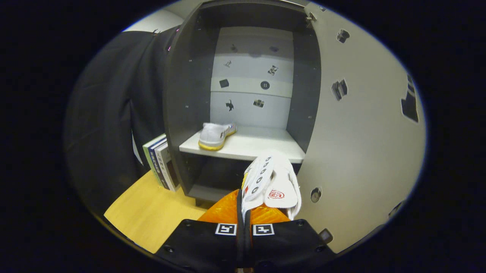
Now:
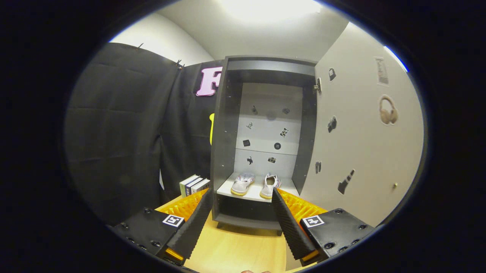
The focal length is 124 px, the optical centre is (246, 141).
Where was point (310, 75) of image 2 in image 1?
[299, 11]
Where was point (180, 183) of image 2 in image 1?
[144, 146]
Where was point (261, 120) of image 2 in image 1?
[242, 57]
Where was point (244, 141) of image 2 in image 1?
[221, 82]
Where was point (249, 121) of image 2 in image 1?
[227, 59]
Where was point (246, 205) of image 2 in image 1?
[230, 167]
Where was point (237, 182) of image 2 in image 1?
[205, 127]
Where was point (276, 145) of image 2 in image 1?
[263, 83]
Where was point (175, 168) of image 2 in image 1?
[146, 133]
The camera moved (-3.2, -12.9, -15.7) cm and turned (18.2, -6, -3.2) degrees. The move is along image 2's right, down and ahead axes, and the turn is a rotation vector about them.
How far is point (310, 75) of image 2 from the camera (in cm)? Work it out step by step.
Match in image 1: (299, 11)
Lens distortion: too large to triangulate
Estimated depth ≈ 39.0 cm
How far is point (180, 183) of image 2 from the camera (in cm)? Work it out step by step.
Match in image 1: (144, 146)
Lens distortion: too large to triangulate
Estimated depth ≈ 56.8 cm
